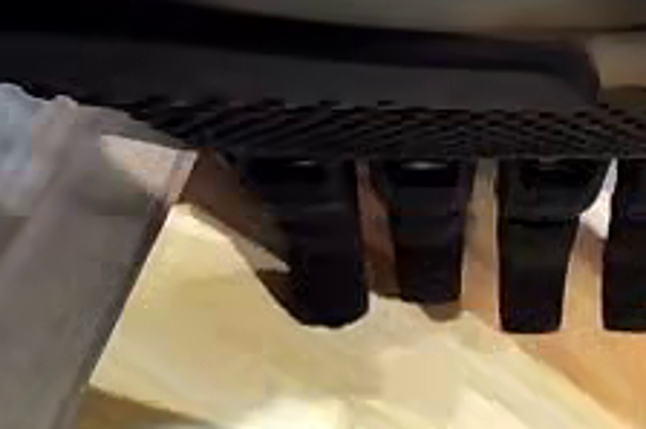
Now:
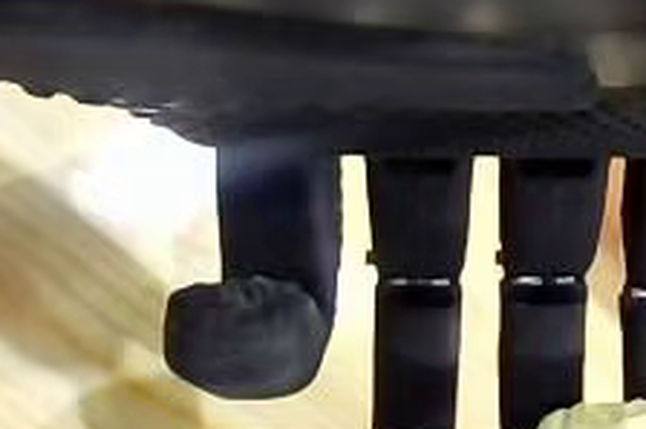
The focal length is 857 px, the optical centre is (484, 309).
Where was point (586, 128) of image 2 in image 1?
on the gripper
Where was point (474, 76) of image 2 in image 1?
on the gripper
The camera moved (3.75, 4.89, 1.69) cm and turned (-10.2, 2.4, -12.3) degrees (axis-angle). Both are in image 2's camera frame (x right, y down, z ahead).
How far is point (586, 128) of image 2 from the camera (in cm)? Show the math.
In image 1: it moves with the camera, so can't triangulate
Depth by eye ≈ 8.5 cm
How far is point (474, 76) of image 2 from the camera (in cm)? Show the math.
In image 1: it moves with the camera, so can't triangulate
Depth by eye ≈ 6.3 cm
